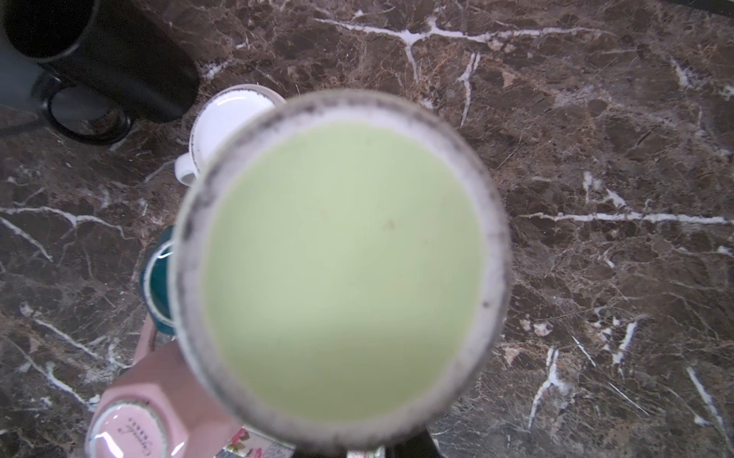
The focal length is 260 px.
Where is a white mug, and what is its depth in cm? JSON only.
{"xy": [241, 102], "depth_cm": 17.7}
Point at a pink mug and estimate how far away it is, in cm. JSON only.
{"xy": [159, 417], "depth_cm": 13.7}
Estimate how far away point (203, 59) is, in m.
0.275
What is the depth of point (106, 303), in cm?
26.8
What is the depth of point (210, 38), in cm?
27.5
